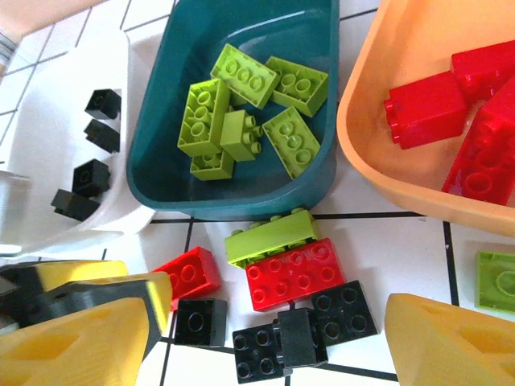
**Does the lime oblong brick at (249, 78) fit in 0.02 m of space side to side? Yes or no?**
no

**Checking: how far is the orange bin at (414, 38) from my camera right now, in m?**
0.252

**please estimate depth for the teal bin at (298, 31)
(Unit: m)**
0.316

